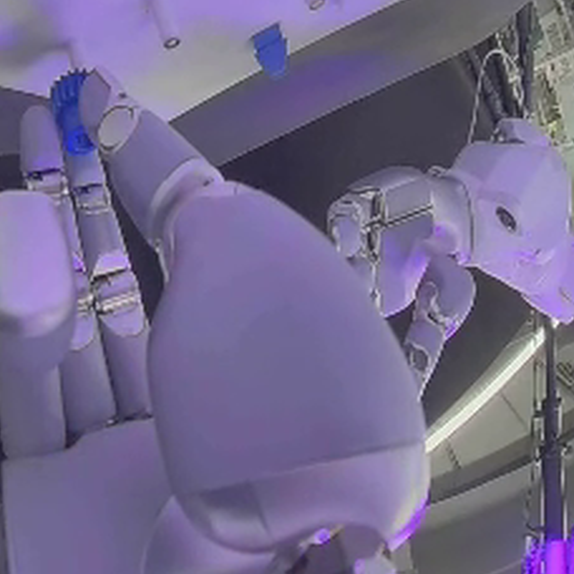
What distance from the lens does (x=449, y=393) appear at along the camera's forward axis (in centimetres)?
139.4

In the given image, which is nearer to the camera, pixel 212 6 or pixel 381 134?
pixel 212 6

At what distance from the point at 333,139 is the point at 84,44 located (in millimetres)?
641

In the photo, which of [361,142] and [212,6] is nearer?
[212,6]

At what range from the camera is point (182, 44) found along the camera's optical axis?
0.156 meters

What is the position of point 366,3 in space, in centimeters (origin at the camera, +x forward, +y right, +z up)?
(20.0, 6.4, 14.7)

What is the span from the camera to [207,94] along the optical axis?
0.827ft

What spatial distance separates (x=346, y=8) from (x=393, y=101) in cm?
54.0

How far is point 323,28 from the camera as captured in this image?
226mm

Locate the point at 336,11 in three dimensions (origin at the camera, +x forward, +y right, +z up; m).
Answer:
(0.200, 0.042, 0.144)

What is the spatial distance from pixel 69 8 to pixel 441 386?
1527 mm

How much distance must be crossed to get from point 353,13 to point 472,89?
0.618 meters

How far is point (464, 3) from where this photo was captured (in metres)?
0.294

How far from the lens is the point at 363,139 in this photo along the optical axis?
0.705 meters

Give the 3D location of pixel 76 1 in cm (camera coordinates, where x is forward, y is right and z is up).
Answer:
(8.6, -7.1, 8.2)

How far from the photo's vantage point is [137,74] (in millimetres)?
162

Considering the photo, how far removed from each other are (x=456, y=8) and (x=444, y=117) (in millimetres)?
428

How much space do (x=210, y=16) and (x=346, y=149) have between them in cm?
60.4

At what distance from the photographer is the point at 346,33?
256 millimetres

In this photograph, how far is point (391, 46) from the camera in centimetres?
35.4
